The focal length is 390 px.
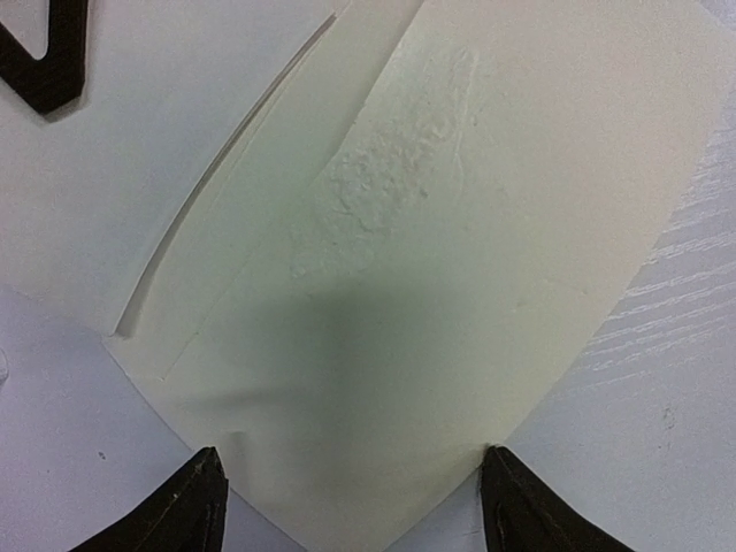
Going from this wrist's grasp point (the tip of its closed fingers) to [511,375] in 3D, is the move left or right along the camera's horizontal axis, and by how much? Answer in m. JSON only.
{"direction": "right", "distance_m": 0.040}

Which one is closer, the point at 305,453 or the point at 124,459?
the point at 305,453

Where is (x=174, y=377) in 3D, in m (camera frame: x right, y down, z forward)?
(-0.064, 0.038, 0.123)

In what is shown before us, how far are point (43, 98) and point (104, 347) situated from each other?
3.91 inches

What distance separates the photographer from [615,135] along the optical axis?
0.082 metres

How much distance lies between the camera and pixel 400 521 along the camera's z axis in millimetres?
102

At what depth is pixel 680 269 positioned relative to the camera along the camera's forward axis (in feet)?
0.257

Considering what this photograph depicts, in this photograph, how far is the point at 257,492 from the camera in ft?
0.381

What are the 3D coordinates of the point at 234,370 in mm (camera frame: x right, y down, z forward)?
(-38, 31, 116)

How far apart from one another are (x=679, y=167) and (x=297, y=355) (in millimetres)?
119

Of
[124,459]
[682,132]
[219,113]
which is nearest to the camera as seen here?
[682,132]

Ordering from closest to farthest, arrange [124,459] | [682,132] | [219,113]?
[682,132] < [219,113] < [124,459]

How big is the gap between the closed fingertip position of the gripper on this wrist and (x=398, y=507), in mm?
24

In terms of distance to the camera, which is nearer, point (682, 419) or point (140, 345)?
point (682, 419)

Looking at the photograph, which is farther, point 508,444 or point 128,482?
point 128,482

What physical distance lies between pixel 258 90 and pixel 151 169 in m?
0.041

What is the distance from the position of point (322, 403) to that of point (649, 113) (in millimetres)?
122

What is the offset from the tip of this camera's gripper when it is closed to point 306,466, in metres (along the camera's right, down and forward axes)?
(-0.015, 0.008, 0.017)

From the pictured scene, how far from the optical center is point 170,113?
0.101 m

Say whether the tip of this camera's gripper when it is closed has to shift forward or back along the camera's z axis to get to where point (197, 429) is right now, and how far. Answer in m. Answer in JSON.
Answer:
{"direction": "forward", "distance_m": 0.029}

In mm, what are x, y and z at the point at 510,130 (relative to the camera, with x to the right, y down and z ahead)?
(39, -35, 90)

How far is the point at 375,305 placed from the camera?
10.2cm

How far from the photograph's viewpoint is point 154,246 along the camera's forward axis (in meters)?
0.122

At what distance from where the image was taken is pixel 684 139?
0.076 metres

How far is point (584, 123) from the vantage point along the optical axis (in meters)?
0.084

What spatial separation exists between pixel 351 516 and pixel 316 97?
0.127 meters

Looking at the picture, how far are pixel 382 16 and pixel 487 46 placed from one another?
32 mm
